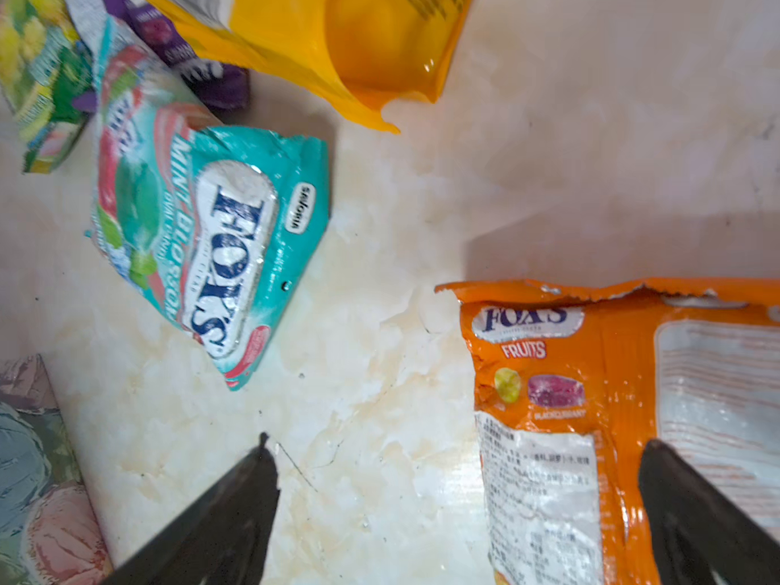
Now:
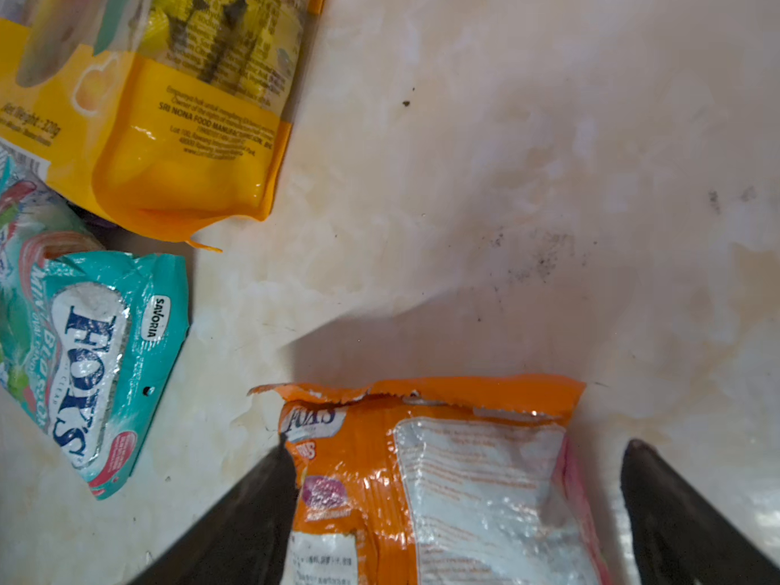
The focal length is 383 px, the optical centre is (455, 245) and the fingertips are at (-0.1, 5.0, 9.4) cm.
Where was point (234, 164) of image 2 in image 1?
[425, 26]
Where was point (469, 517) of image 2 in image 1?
[754, 425]
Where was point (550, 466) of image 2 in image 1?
out of view
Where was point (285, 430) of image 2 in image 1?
[481, 330]
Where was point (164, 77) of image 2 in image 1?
out of view
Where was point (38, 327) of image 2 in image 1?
[171, 209]
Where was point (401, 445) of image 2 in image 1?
[661, 348]
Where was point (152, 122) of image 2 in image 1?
out of view
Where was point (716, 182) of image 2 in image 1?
out of view
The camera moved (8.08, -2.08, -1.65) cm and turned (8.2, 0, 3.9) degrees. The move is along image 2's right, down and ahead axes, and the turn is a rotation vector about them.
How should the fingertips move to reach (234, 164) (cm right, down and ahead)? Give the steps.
Match in image 1: (425, 26)
Lens distortion: small
Without the rotation = (425, 26) rotated by (-8.2, 0, -3.9) degrees = (415, 96)
Disparity in x = 415 − 234 = 181 px
Pixels from centre = 415 − 455 = -40 px
Depth = (focal length × move right − pixels from centre × move ahead) / disparity = (383 × 8.08 − (-40) × (-1.65)) / 181 = (3094.64 − 66) / 181 = 3028.64 / 181 = 16.7 cm
Right of the camera ≈ -9.6 cm
Down from the camera ≈ -3.3 cm
From the fingertips = (right, down, depth) − fingertips = (-9.6, -3.3, 16.7) − (-0.1, 5.0, 9.4) = (-9.5, -8.3, 7.3) cm
Would the fingertips close on that exact spot? no
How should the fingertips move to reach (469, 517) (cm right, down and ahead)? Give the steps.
Match in image 1: (754, 425)
Lens distortion: small
Without the rotation = (754, 425) rotated by (-8.2, 0, -3.9) degrees = (792, 474)
Disparity in x = 792 − 469 = 323 px
Pixels from centre = 792 − 455 = 337 px
Depth = (focal length × move right − pixels from centre × move ahead) / disparity = (383 × 8.08 − 337 × (-1.65)) / 323 = (3094.64 − (-556.05)) / 323 = 3650.69 / 323 = 11.3 cm
Right of the camera ≈ 0.4 cm
Down from the camera ≈ 7.5 cm
From the fingertips = (right, down, depth) − fingertips = (0.4, 7.5, 11.3) − (-0.1, 5.0, 9.4) = (0.5, 2.5, 1.9) cm
Would the fingertips close on that exact spot? no
